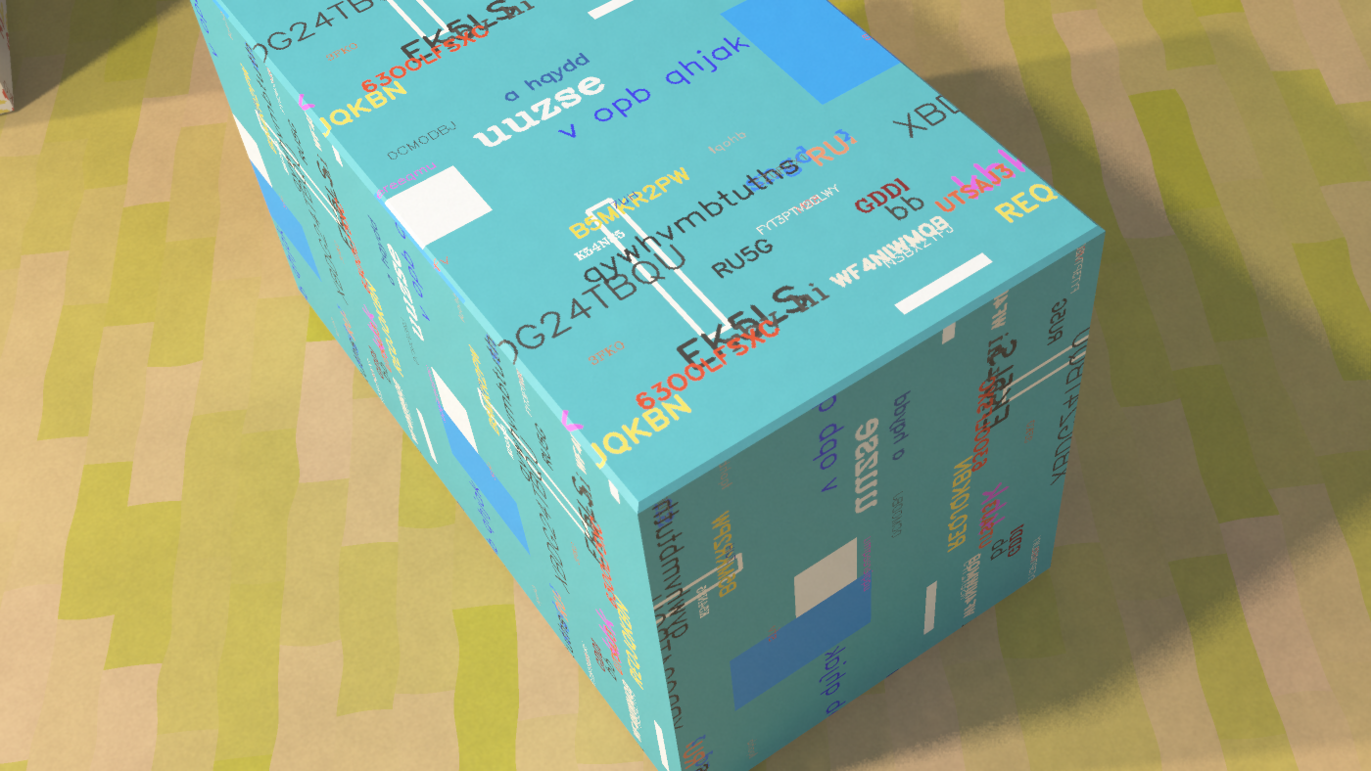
* **the spot at 992,555 to the spot at 741,668 straight line (millimeters):** 48
* **lens-to-spot at 986,376 distance (millimeters):** 227
* **depth margin the spot at 354,266 over the spot at 785,190 (millimeters):** 43
* **estimated 3D distance, the spot at 946,461 to the spot at 568,256 (millimeters):** 58
* **the spot at 568,256 distance from viewpoint (millimeters):** 223
* **depth of the spot at 992,555 (millimeters):** 265
* **lens-to-spot at 741,668 distance (millimeters):** 240
* **depth reading for the spot at 946,461 (millimeters):** 236
